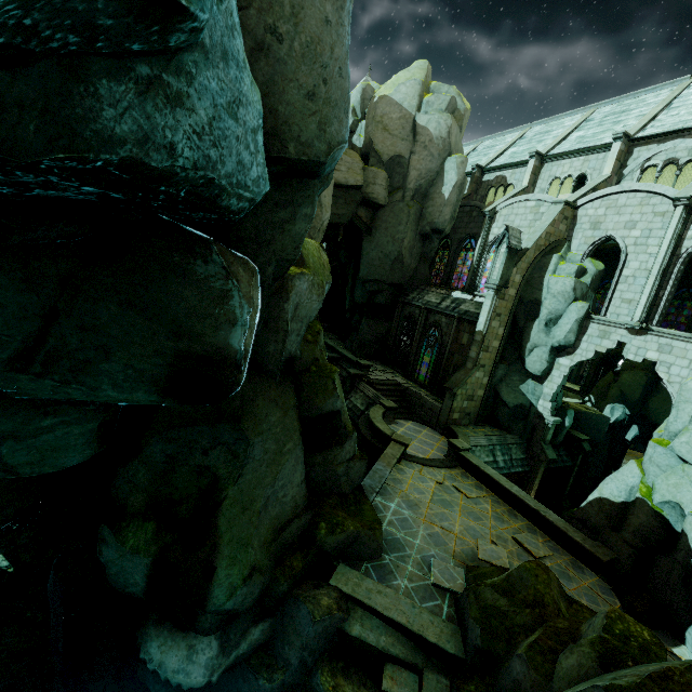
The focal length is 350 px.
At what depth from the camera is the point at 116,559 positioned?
7.41 meters

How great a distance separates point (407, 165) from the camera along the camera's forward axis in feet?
86.8

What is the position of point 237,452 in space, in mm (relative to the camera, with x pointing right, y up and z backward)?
(-2711, -2657, -8633)

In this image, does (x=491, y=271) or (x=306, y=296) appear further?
(x=491, y=271)

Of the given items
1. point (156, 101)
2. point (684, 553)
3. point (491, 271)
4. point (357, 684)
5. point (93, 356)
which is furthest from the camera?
point (491, 271)

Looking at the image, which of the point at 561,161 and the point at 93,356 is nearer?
the point at 93,356

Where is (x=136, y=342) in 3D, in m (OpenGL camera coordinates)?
(-3.40, 0.06, -5.62)

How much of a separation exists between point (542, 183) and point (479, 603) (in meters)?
29.2

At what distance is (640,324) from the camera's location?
17.4 m

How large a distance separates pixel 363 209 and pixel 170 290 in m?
23.6

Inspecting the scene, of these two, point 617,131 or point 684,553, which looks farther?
point 617,131

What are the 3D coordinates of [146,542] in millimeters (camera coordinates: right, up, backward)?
(-4320, -4249, -7492)

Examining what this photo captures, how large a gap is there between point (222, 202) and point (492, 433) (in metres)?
22.3

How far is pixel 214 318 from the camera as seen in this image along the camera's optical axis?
602cm

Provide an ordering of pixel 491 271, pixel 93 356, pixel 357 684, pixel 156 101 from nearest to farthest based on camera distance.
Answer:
1. pixel 156 101
2. pixel 93 356
3. pixel 357 684
4. pixel 491 271

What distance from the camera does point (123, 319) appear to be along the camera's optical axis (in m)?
5.48

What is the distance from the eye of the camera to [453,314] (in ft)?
78.5

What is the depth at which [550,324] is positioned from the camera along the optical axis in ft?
68.7

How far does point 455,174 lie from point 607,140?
10.1m

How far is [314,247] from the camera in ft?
37.4

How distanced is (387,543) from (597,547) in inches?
317

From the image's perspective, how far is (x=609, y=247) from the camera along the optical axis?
104 ft

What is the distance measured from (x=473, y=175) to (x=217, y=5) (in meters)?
34.5
